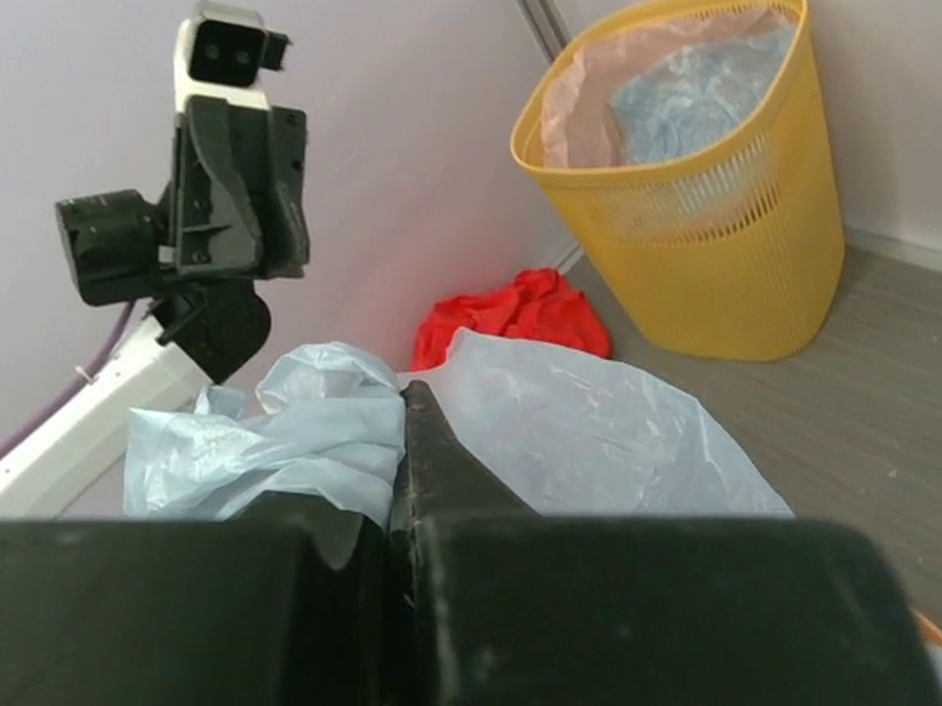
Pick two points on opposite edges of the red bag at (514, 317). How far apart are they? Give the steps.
True size: about 21.9 cm
Opposite edges: (422, 323), (593, 312)
Apparent size = sqrt((593 - 422)^2 + (323 - 312)^2) = 171 px
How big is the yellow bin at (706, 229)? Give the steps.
True size: about 37.0 cm
Opposite edges: (648, 1), (702, 356)
Apparent size = sqrt((702 - 648)^2 + (356 - 1)^2) = 359 px
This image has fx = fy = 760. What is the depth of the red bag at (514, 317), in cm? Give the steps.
Distance = focal length * true size / apparent size = 760 * 21.9 / 171 = 97.3 cm
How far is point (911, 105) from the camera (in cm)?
65.7
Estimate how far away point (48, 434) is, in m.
0.51
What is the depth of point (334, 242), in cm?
93.1
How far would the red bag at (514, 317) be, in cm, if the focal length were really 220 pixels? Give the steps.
Distance = focal length * true size / apparent size = 220 * 21.9 / 171 = 28.2 cm
